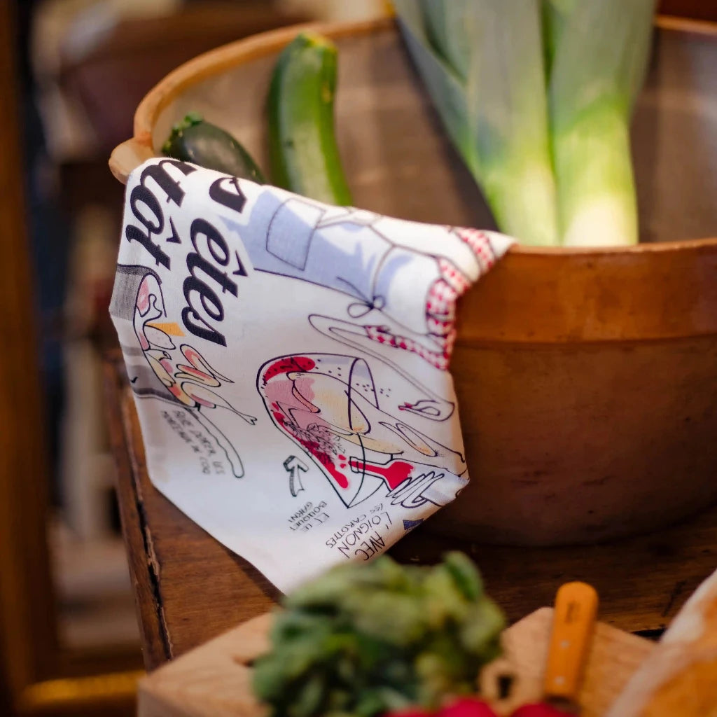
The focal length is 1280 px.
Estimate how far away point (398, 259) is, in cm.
68.5
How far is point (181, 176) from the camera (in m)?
0.75
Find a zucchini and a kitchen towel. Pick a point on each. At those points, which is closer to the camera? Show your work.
Zucchini: pixel (306, 122), depth ≈ 97.1 cm
Kitchen towel: pixel (293, 363), depth ≈ 75.0 cm
Comparison: 75.0 < 97.1
Closer to the camera: kitchen towel
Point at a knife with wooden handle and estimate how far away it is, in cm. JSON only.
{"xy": [570, 644], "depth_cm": 68.0}
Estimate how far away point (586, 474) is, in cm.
78.7
